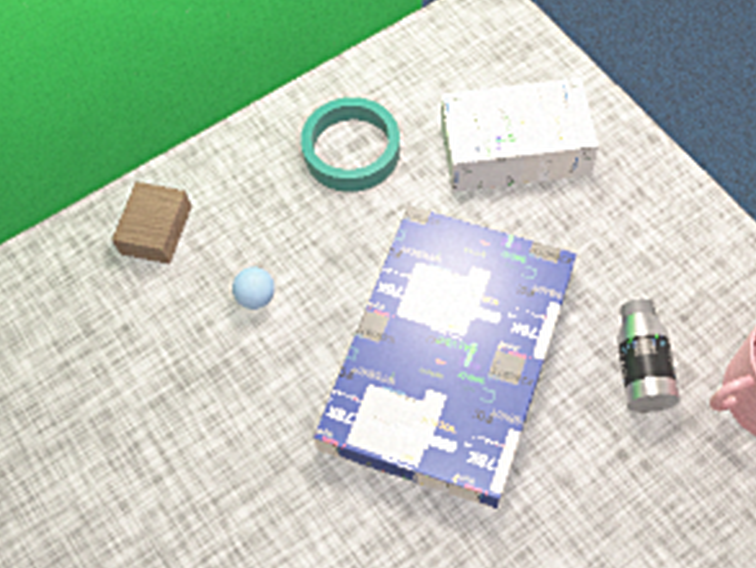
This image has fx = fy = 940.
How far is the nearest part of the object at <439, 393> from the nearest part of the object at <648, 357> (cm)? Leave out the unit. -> 5.1
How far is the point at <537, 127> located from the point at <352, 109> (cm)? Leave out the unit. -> 18.9
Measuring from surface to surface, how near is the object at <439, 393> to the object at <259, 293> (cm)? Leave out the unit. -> 8.8
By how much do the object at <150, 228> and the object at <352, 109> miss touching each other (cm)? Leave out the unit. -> 11.8
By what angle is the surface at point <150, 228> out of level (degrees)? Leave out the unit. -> 0
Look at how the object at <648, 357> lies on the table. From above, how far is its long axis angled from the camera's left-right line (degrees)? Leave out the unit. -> 88
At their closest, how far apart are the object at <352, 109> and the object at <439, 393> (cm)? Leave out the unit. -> 5.4
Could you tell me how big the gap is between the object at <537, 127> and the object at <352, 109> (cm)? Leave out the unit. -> 4.4
